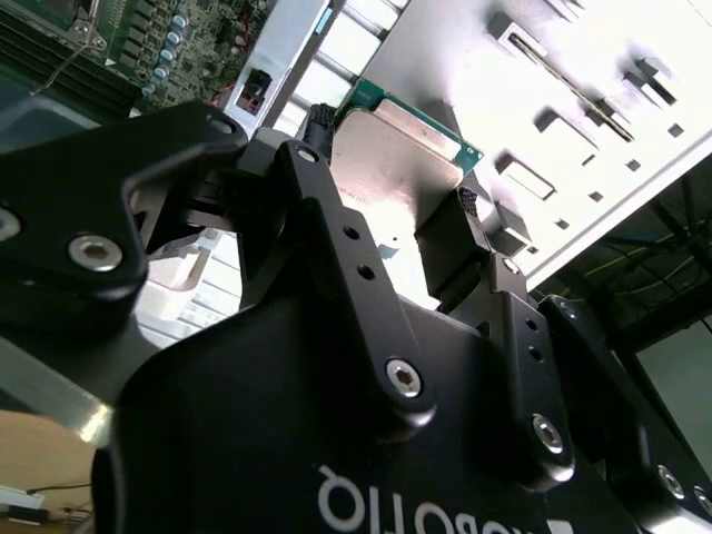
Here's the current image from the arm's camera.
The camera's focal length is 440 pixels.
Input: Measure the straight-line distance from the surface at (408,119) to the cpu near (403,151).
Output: 1.2 cm
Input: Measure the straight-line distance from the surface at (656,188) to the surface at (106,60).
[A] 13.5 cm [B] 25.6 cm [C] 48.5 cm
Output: [C] 48.5 cm
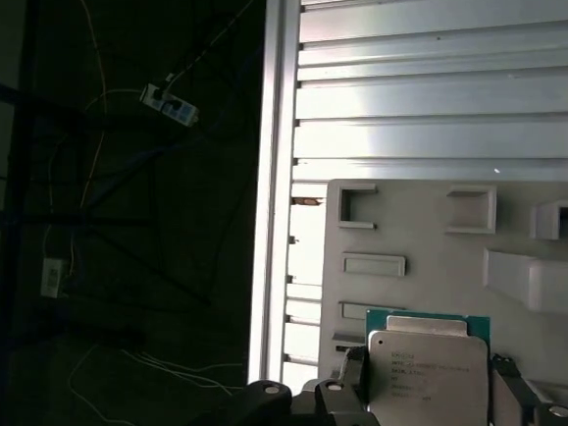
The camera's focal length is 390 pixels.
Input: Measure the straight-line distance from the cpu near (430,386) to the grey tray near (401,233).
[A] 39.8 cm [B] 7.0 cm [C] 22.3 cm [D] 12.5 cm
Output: [C] 22.3 cm
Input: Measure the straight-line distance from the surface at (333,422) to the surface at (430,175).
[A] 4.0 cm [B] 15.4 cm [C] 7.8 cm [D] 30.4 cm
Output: [D] 30.4 cm
